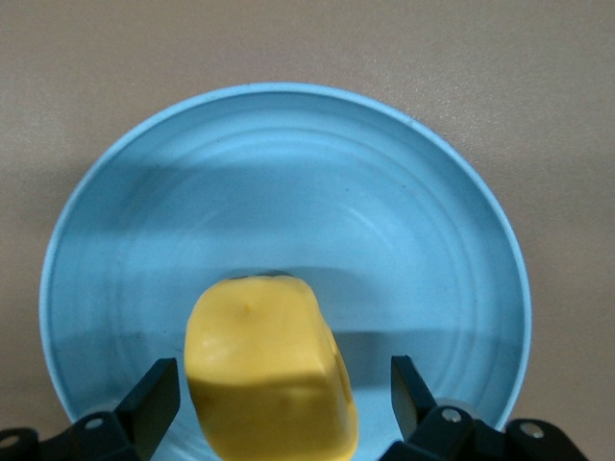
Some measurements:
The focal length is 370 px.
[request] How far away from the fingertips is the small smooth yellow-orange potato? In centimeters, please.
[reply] 4.0 cm
